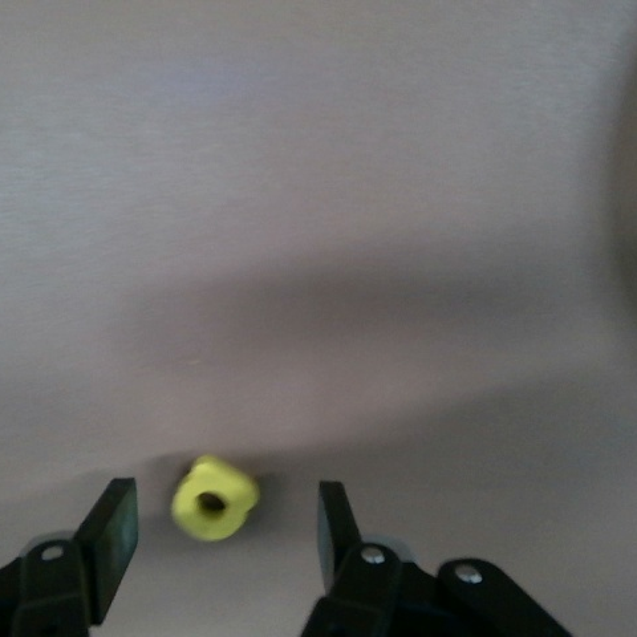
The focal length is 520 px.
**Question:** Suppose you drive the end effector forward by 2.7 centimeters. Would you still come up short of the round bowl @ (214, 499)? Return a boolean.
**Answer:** False

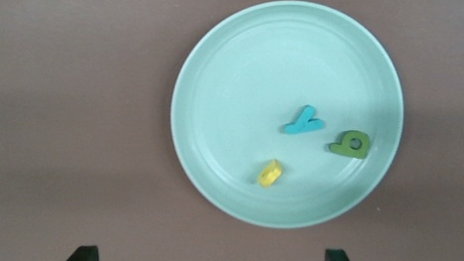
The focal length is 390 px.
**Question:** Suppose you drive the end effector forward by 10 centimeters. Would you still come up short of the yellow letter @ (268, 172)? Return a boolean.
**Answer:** True

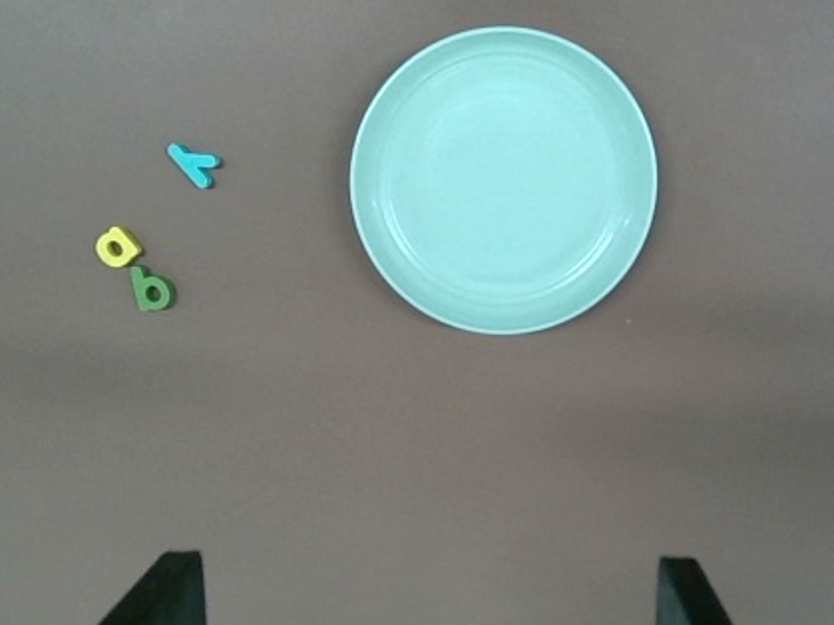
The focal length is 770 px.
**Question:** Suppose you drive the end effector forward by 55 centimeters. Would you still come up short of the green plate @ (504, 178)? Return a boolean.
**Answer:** False

